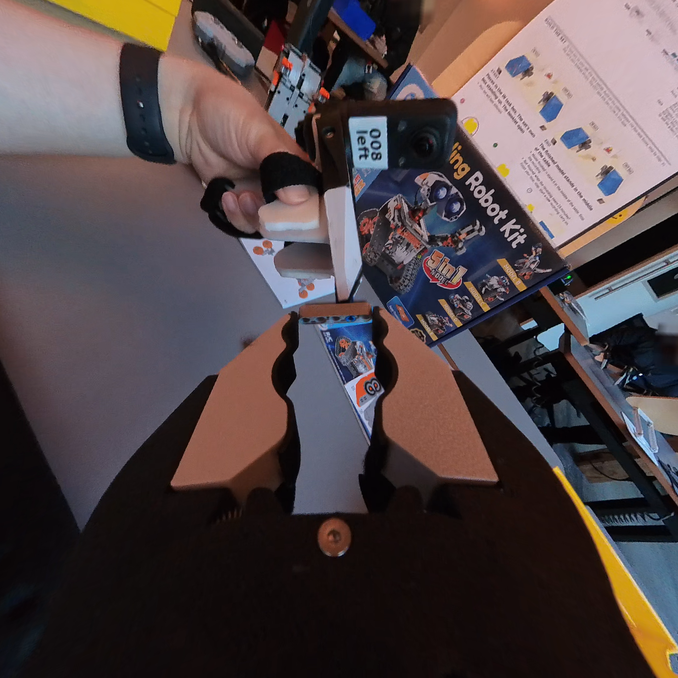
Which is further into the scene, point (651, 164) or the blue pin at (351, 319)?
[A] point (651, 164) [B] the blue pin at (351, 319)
[A]

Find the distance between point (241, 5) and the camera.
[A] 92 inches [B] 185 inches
[A]

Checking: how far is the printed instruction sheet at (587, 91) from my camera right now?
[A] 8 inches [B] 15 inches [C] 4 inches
[B]

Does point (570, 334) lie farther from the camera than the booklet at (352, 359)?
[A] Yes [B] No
[A]

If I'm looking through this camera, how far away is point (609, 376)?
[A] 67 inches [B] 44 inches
[A]

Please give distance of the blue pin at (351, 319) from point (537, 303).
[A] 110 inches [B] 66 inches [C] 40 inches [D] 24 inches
[B]

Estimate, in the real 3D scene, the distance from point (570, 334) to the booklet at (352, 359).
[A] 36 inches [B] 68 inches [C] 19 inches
[B]

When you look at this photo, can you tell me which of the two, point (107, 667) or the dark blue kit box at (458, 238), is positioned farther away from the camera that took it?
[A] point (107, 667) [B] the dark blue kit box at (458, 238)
[B]

